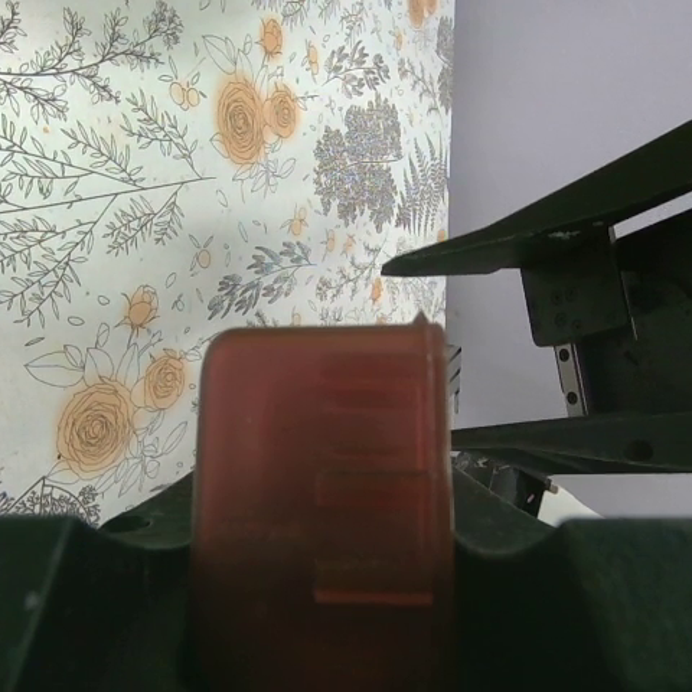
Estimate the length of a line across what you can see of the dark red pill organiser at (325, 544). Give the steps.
True size ≈ 3.1 cm
Edges: (195, 505), (450, 505)
Size in pixels = 450 − 195 = 255 px
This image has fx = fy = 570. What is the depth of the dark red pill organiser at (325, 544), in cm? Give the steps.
Distance from the camera = focal length × true size ÷ size in pixels = 570 × 3.1 ÷ 255 = 6.9 cm
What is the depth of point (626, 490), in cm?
66.8
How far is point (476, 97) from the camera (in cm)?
61.6
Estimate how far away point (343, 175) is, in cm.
40.4
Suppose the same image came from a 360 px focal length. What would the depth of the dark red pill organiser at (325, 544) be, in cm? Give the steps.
Distance from the camera = focal length × true size ÷ size in pixels = 360 × 3.1 ÷ 255 = 4.4 cm
